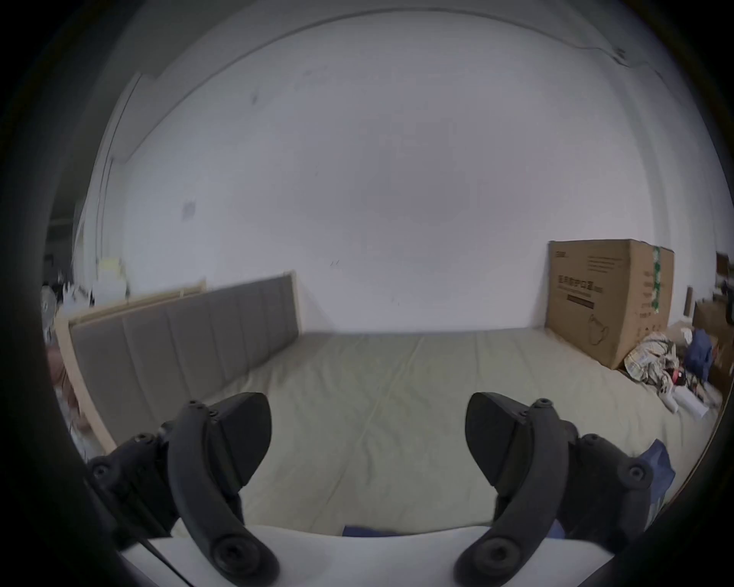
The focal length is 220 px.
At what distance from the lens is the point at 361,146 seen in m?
1.052

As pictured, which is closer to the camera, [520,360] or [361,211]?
[520,360]

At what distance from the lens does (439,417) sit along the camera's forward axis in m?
0.490

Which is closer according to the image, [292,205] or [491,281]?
[491,281]

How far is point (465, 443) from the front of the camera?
38.3cm

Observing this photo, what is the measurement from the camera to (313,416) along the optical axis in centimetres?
52.8

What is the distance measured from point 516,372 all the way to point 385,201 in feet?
3.308

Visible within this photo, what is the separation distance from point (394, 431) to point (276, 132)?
173.6cm

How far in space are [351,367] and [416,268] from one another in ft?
2.011

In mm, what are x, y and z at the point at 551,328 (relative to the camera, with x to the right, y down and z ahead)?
(1053, 199, 938)

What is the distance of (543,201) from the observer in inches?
35.14

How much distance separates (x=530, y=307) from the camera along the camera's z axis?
40.45 inches

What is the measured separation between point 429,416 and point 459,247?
860 mm

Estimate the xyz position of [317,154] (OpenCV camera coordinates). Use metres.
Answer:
(-0.306, -0.845, 1.110)

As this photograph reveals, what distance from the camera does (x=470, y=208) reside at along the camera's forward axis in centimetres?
100.8

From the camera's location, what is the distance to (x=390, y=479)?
321 millimetres
